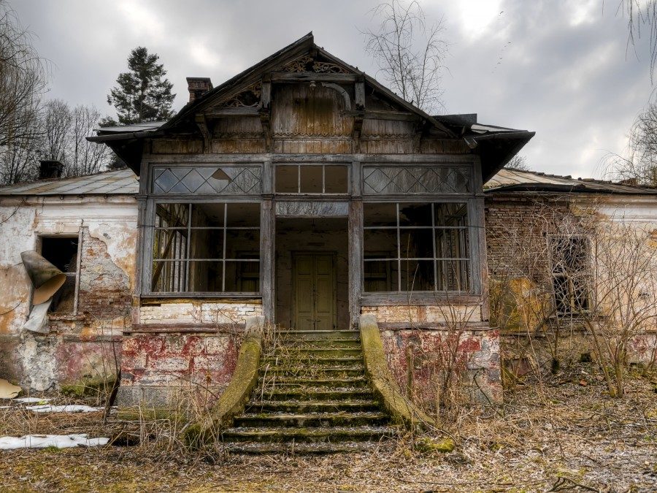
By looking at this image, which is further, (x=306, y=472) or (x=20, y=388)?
(x=20, y=388)

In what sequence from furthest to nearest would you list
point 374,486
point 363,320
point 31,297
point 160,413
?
1. point 31,297
2. point 363,320
3. point 160,413
4. point 374,486

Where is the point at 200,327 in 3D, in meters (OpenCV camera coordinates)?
(-2.03, 1.28, 8.17)

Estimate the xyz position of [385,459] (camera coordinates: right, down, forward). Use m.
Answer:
(0.57, 2.15, 5.24)

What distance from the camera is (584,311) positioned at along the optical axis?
7948 mm

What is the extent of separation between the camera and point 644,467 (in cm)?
474

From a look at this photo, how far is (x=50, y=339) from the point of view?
9769 millimetres

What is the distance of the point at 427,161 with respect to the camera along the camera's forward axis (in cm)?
894

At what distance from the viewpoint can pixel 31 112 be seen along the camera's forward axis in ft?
55.2

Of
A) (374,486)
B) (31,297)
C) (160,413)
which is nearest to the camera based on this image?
(374,486)

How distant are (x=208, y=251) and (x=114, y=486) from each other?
7.68m

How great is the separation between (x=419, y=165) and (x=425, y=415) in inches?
178

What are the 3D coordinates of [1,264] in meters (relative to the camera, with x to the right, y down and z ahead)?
(-6.43, 0.36, 10.10)

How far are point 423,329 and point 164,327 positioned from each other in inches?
162

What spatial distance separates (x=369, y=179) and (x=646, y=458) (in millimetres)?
5577

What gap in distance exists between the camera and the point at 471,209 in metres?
8.82

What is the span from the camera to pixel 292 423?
6.12 meters

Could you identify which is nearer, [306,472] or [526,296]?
[306,472]

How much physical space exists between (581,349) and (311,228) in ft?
21.4

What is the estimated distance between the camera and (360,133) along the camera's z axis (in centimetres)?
888

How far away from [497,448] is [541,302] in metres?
4.89

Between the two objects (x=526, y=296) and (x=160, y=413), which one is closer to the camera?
(x=160, y=413)

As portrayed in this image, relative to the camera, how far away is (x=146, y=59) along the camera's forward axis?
83.2 feet
